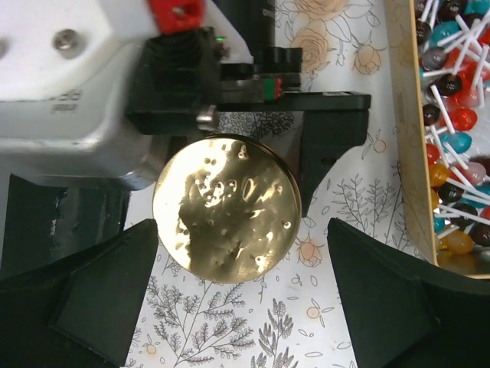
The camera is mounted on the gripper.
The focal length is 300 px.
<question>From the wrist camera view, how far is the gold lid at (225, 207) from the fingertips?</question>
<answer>1.8 cm</answer>
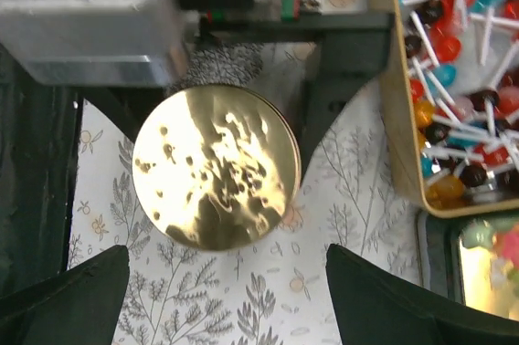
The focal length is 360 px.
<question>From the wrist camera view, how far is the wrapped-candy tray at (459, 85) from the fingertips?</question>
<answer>17.4 cm</answer>
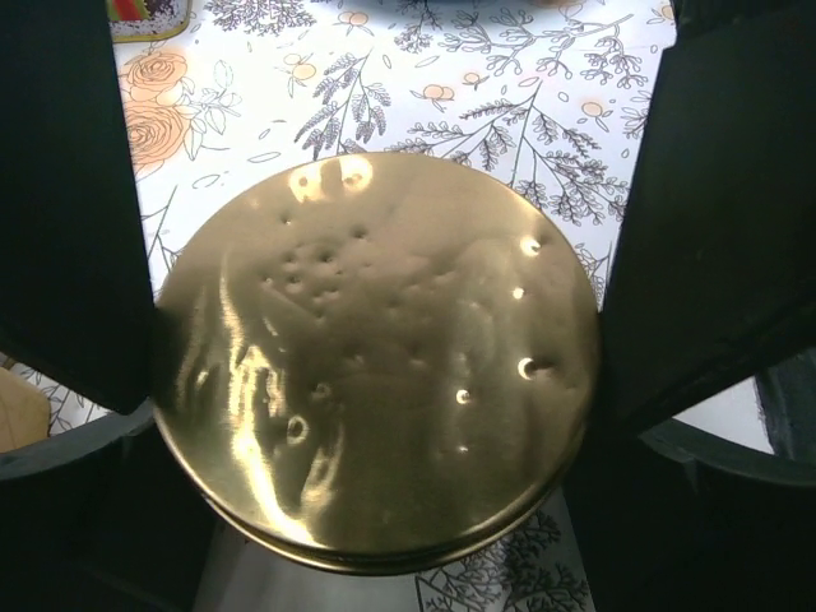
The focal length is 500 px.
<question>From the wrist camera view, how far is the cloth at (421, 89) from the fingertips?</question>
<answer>13.7 cm</answer>
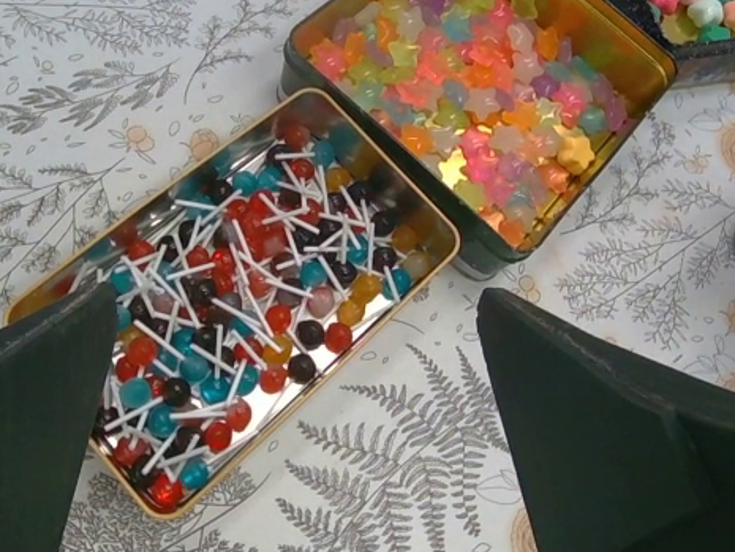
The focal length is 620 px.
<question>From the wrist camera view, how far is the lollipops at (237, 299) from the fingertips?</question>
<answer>16.1 cm</answer>
